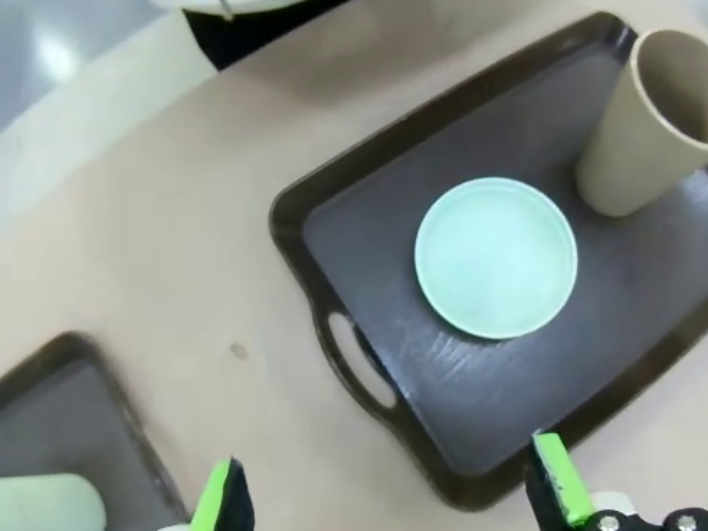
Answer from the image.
pixel x=500, y=203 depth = 41.7cm.
range to pixel x=26, y=373 = 37.5cm.
pixel x=274, y=478 range from camera = 37.9cm.
depth of pixel x=364, y=114 = 45.1cm.
nearer of pixel x=592, y=32 and pixel x=69, y=134 = Pixel x=592, y=32.
depth at pixel x=48, y=261 = 40.8cm.
